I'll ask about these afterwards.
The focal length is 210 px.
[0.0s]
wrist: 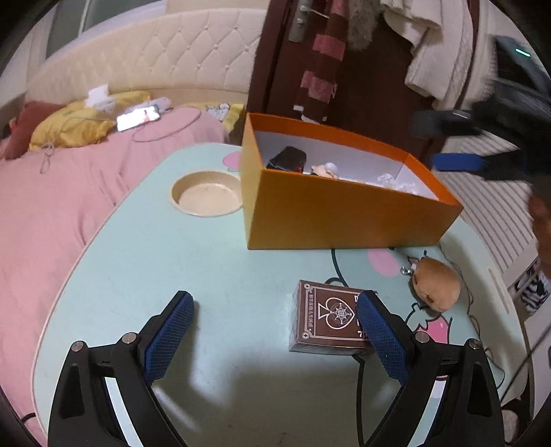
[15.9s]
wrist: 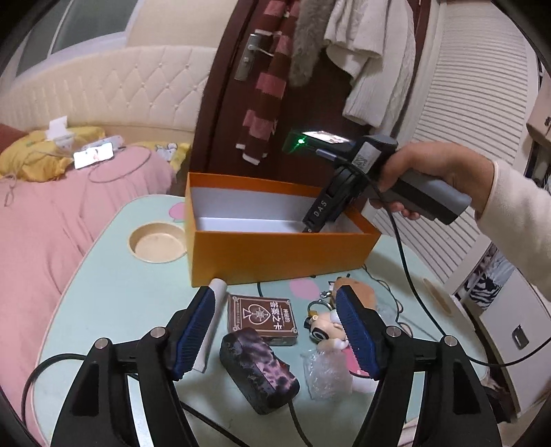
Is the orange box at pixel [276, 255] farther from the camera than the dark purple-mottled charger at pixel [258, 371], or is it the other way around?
The orange box

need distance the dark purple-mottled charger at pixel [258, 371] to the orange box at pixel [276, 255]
11.0 centimetres

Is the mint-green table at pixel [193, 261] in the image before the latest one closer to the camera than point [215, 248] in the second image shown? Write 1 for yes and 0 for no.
1

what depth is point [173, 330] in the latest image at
7.2 centimetres

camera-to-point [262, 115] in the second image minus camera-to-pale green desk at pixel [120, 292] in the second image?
44.5 centimetres

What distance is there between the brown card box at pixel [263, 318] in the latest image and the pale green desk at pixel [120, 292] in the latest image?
13.0 centimetres

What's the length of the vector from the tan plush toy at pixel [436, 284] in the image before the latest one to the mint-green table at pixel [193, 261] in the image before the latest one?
18.8 centimetres

